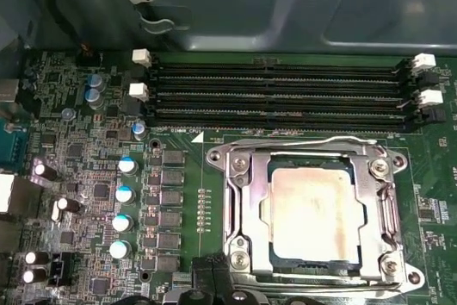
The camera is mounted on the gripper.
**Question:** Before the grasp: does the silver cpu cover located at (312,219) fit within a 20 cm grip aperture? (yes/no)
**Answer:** Yes

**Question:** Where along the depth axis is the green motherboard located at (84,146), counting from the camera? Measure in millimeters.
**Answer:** Roughly 184 mm

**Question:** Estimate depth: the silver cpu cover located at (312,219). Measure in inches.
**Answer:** Roughly 6.3 in

